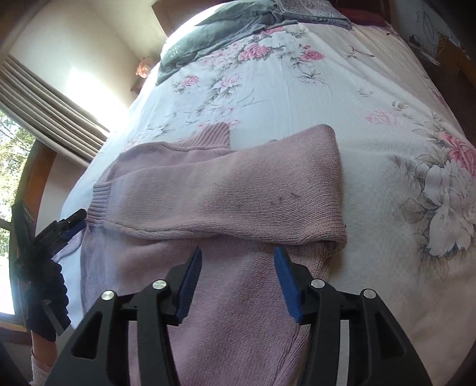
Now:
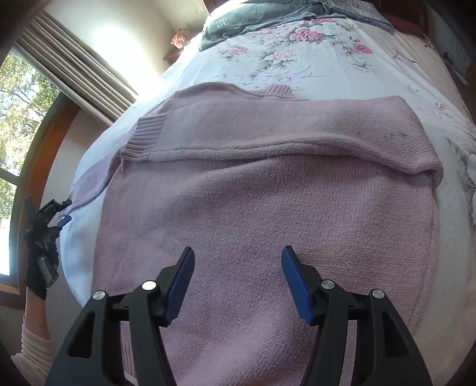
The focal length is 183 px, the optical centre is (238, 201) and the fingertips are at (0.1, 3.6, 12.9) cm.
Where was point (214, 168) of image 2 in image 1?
[140, 244]
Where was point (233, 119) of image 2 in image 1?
[150, 193]
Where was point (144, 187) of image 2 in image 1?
[104, 251]
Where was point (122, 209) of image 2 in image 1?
[93, 268]
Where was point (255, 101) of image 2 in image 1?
[171, 167]
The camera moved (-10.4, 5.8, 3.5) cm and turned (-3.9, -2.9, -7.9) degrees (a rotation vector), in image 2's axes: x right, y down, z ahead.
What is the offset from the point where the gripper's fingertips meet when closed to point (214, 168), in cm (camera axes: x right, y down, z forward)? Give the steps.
Match in image 1: (140, 244)
Lens distortion: too large to triangulate
Estimated depth ≈ 18.4 cm
Right of the camera = (x - centre x) · depth / focal length = (214 - 238) · 18.4 / 183 = -2.4 cm
Down from the camera = (y - centre y) · depth / focal length = (168 - 201) · 18.4 / 183 = -3.3 cm
From the fingertips = (right, down, depth) - fingertips = (-2.4, -3.3, 18.4) - (0.1, 3.6, 12.9) = (-2.5, -6.9, 5.5) cm
Is that point where the fingertips would close? no
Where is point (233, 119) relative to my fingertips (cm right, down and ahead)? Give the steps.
Match in image 1: (150, 193)
Lens distortion: too large to triangulate
Estimated depth ≈ 20.7 cm
Right of the camera ≈ -0.6 cm
Down from the camera ≈ -10.1 cm
From the fingertips = (right, down, depth) - fingertips = (-0.6, -10.1, 20.7) - (0.1, 3.6, 12.9) = (-0.7, -13.7, 7.8) cm
Is that point where the fingertips would close? no
